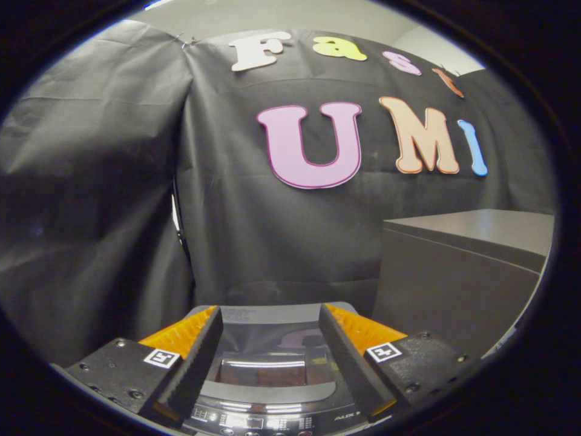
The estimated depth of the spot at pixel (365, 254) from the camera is 37.2 cm.
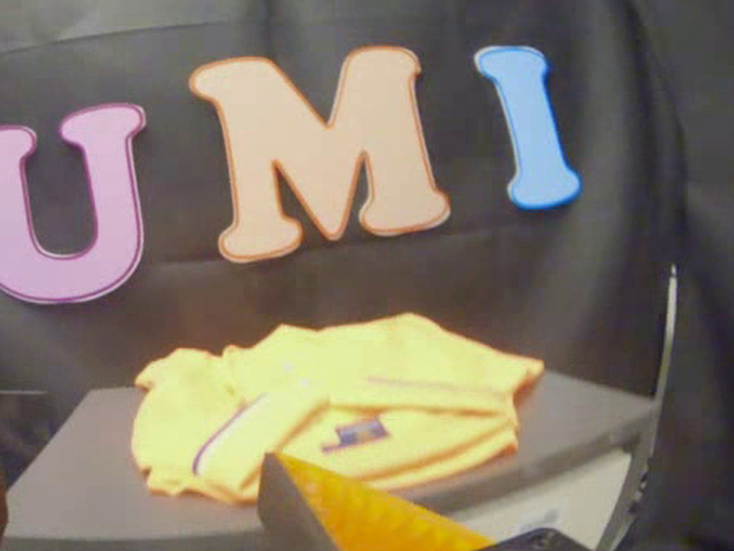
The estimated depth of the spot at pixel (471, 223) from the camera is 80.2 cm.
